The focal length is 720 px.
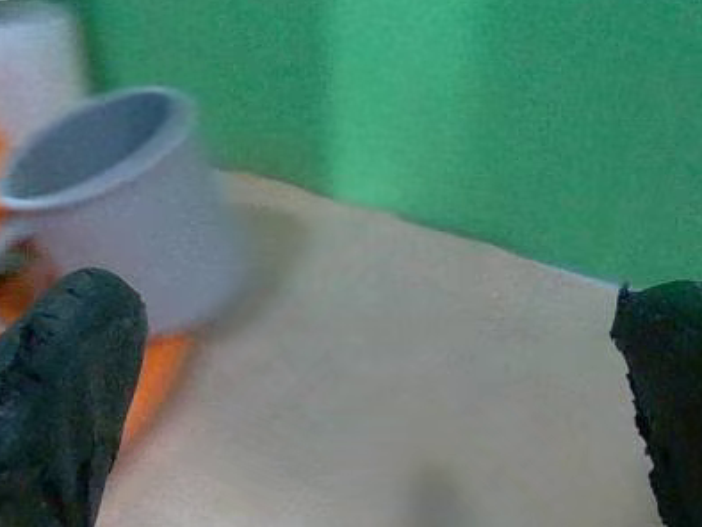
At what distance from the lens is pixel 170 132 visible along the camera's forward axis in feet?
0.86

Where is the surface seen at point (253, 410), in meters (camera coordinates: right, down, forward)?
(-0.039, 0.059, 0.291)

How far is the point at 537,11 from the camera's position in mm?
310

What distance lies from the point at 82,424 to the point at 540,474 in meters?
0.22

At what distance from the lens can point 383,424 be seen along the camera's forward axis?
0.934ft

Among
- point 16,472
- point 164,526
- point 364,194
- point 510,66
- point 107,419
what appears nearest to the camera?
point 16,472

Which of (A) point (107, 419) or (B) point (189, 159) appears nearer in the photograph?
(A) point (107, 419)

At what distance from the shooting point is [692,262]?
332 millimetres

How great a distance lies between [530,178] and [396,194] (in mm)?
77

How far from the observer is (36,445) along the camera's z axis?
6.6 centimetres

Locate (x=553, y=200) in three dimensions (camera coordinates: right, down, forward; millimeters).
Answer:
(97, -31, 352)

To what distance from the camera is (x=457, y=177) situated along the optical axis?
14.73 inches

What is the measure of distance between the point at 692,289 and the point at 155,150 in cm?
20.2

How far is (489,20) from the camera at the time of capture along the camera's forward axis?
0.32 m

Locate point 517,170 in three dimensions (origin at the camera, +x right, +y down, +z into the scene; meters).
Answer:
(0.081, -0.045, 0.353)

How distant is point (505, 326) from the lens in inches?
13.04

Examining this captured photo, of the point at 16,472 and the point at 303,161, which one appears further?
the point at 303,161

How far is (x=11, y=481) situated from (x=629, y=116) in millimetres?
303

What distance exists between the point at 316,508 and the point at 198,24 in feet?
0.93

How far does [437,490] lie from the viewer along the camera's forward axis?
0.850 feet

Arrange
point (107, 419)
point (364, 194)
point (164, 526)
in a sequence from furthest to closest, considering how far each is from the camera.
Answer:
point (364, 194)
point (164, 526)
point (107, 419)

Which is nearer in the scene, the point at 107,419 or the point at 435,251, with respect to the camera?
the point at 107,419

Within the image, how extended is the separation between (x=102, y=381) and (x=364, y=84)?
0.31m
